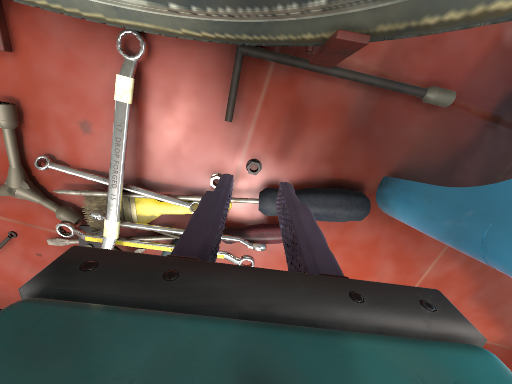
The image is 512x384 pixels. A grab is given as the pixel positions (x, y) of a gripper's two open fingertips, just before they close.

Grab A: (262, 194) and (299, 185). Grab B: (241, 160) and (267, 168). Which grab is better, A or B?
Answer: B

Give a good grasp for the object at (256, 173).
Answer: [[238, 166], [270, 166]]

